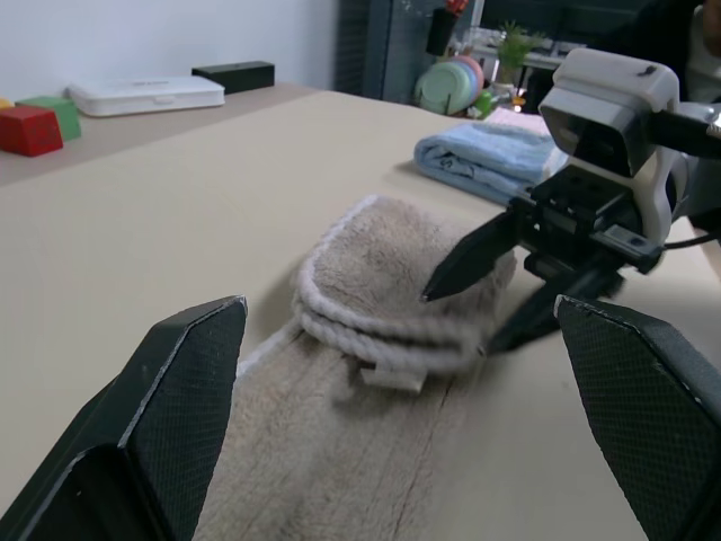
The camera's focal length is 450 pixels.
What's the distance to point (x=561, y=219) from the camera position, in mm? About 215 millimetres.
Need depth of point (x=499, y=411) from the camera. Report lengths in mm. About 212 millimetres.
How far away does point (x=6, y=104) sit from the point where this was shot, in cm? About 44.6 centimetres.
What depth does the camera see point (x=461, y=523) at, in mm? About 163 millimetres.
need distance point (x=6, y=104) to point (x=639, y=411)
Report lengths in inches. About 23.1 inches.
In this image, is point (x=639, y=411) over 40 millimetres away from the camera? Yes.
